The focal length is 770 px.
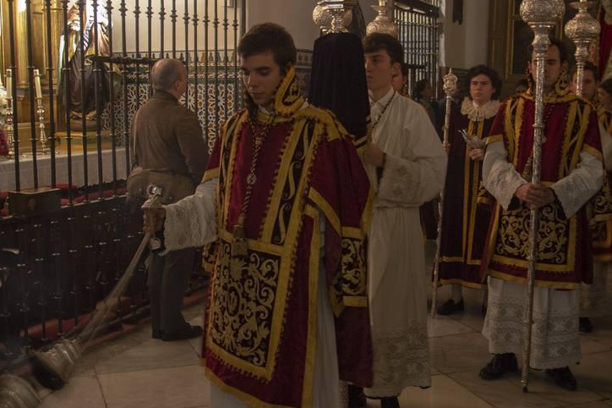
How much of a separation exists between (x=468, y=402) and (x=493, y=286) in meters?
0.60

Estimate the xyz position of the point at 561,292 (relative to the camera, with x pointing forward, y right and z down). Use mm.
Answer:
(3715, 1214, 418)

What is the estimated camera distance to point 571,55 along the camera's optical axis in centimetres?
1027

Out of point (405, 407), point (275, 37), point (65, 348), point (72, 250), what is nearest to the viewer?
point (275, 37)

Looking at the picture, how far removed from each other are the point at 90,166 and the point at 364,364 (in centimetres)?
389

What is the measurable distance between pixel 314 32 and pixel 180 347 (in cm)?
359

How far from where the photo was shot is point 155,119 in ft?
14.0

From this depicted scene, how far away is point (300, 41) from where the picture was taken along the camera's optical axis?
22.0 ft

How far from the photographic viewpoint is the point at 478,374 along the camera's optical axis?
3900 millimetres

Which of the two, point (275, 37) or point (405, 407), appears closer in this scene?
point (275, 37)

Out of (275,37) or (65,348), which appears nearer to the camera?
(275,37)

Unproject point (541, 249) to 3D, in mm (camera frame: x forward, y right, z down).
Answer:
(3661, 1104, 211)

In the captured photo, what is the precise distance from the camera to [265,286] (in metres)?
2.36

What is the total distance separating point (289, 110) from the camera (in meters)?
2.34

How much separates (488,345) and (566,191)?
112cm

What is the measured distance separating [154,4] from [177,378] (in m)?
4.48

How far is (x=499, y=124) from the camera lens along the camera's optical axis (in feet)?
12.5

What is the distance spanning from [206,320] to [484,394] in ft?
5.49

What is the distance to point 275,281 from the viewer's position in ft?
7.69

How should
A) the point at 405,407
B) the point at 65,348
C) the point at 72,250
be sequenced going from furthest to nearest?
the point at 72,250
the point at 405,407
the point at 65,348

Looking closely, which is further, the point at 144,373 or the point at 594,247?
the point at 594,247

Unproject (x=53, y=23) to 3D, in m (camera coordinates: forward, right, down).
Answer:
(7.23, -2.41, -1.72)

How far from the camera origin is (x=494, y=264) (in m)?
3.79
